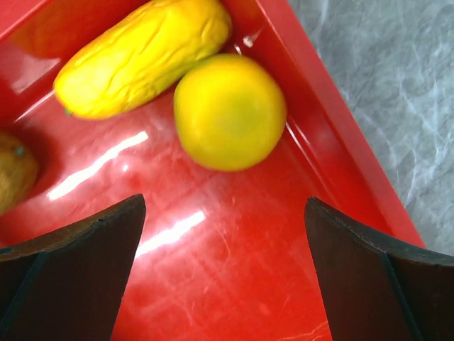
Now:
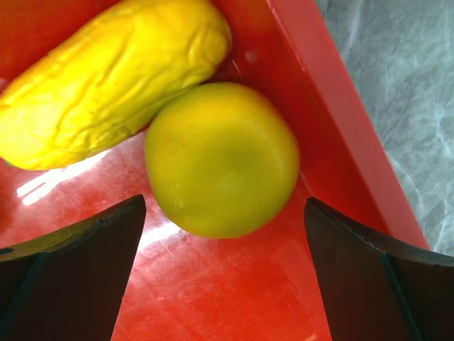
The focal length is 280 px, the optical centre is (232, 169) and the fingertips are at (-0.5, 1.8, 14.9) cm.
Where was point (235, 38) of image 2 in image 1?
[235, 26]
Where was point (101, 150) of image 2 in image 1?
[136, 104]
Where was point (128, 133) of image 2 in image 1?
[155, 91]
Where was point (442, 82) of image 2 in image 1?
[400, 49]
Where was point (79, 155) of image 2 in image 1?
[121, 105]
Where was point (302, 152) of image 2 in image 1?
[287, 105]
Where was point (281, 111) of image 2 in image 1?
[269, 74]
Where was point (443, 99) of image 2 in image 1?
[403, 63]
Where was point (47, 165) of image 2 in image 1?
[97, 113]
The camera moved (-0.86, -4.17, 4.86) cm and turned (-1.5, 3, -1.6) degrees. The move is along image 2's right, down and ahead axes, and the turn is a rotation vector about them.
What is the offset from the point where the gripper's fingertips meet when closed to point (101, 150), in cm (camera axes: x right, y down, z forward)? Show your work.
In image 1: (136, 104)
Lens distortion: small
With the camera's turn undone = (136, 104) rotated by (1.5, -3, 1.6) degrees = (121, 92)
Disparity in y = 92 - 150 = -58 px
Pixels from centre = 92 - 169 = -77 px
Depth = (focal length * move down - pixels from centre * move ahead) / disparity = (280 * (-4.17) - (-77) * 4.86) / (-58) = (-1167.6 - (-374.22)) / (-58) = -793.38 / (-58) = 13.7 cm
Right of the camera = (x - centre x) * depth / focal length = (101 - 232) * 13.7 / 280 = -6.4 cm
Down from the camera = (y - centre y) * depth / focal length = (150 - 169) * 13.7 / 280 = -0.9 cm
Offset = (right, down, depth) - fingertips = (-6.4, -0.9, 13.7) - (-0.5, 1.8, 14.9) = (-5.9, -2.7, -1.2) cm
Between the fingers? no
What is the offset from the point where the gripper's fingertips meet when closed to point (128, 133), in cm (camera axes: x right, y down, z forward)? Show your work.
In image 1: (155, 91)
Lens distortion: small
With the camera's turn undone = (155, 91) rotated by (1.5, -3, 1.6) degrees = (141, 79)
Disparity in y = 79 - 133 = -54 px
Pixels from centre = 79 - 169 = -90 px
Depth = (focal length * move down - pixels from centre * move ahead) / disparity = (280 * (-4.17) - (-90) * 4.86) / (-54) = (-1167.6 - (-437.4)) / (-54) = -730.2 / (-54) = 13.5 cm
Right of the camera = (x - centre x) * depth / focal length = (128 - 232) * 13.5 / 280 = -5.0 cm
Down from the camera = (y - centre y) * depth / focal length = (133 - 169) * 13.5 / 280 = -1.7 cm
Offset = (right, down, depth) - fingertips = (-5.0, -1.7, 13.5) - (-0.5, 1.8, 14.9) = (-4.5, -3.5, -1.4) cm
Between the fingers? no
